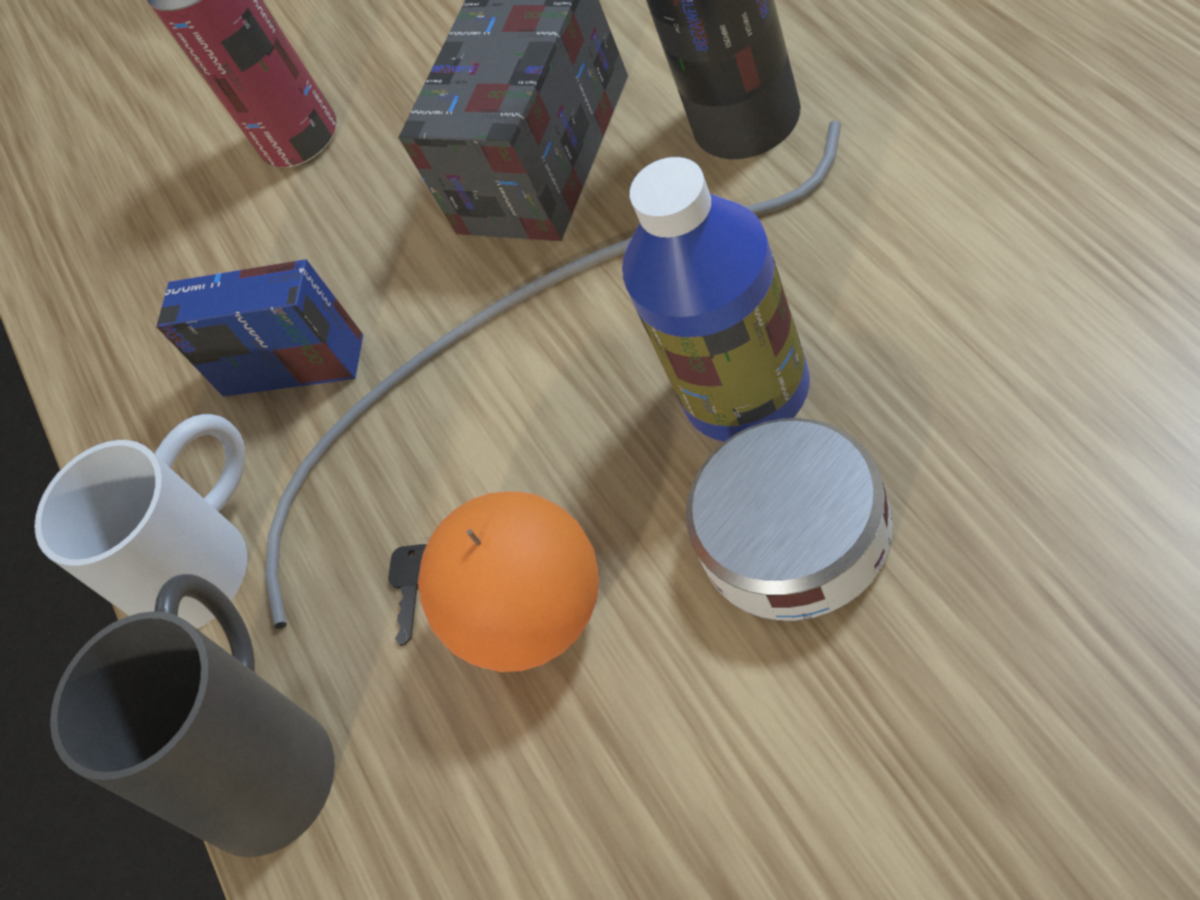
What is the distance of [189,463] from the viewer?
29.39 inches

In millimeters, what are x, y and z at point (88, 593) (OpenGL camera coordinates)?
(-605, -170, -1641)

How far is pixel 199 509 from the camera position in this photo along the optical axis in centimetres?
66.6

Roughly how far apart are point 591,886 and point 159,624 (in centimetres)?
20.5

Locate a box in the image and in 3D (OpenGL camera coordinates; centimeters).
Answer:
(261, 328), at (-17.2, 6.2, -70.6)

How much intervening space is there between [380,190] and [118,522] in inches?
9.78

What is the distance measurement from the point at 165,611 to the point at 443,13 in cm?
46.5

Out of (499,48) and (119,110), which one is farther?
(119,110)

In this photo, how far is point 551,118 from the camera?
719 millimetres

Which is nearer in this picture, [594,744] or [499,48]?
[594,744]

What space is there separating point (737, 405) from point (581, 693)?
0.145 meters

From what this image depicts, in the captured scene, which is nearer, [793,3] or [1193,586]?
[1193,586]

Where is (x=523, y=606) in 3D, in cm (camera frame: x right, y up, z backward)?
(-3.1, -6.4, -56.7)

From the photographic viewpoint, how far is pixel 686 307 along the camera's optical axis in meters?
0.565

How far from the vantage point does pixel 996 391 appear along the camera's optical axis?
62.1 centimetres

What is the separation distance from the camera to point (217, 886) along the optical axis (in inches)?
54.77

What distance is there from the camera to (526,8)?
732mm

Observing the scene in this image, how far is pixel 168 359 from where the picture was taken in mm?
793
